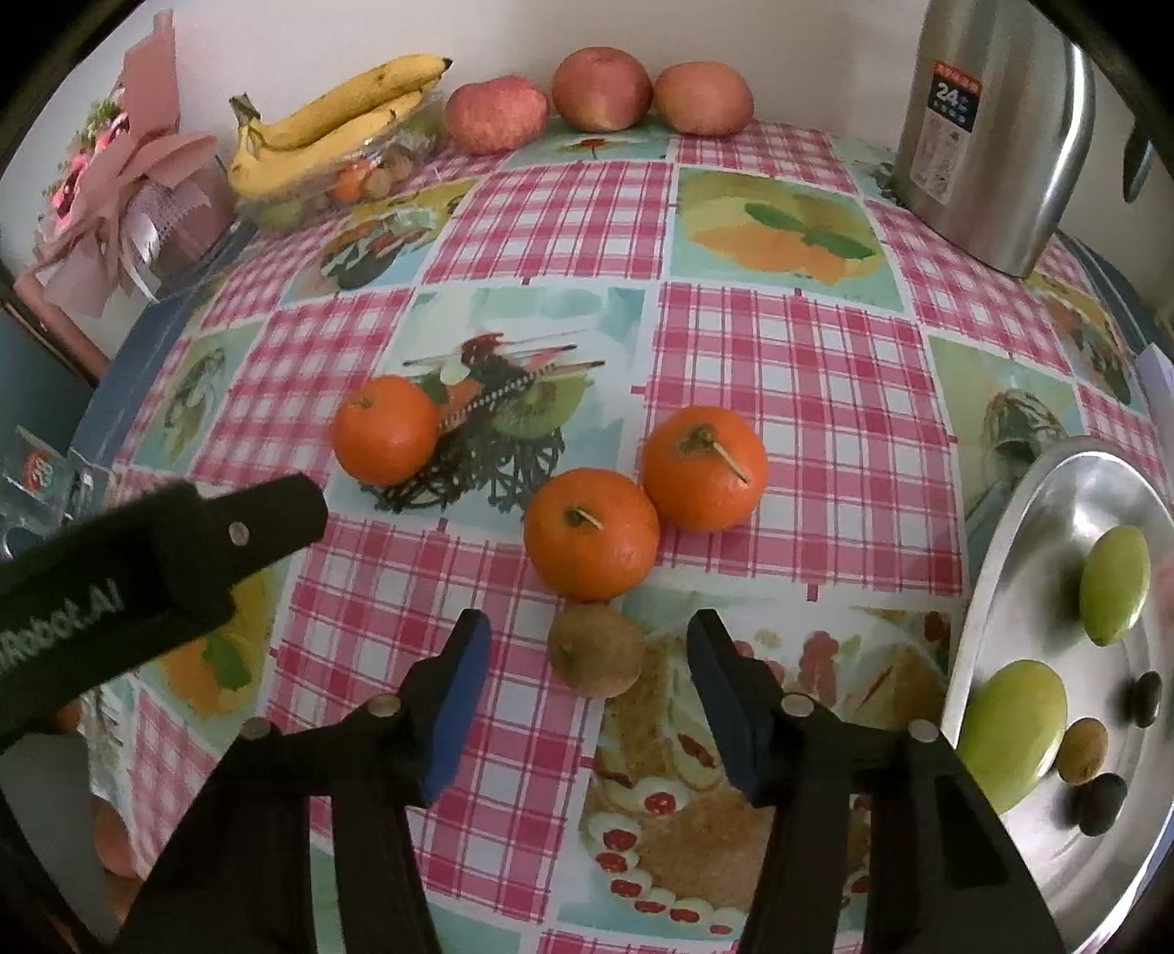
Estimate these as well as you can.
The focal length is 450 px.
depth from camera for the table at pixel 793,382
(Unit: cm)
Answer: around 15.1 cm
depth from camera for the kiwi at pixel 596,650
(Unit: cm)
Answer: around 10.8 cm
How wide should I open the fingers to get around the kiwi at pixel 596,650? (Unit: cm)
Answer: around 2.5 cm
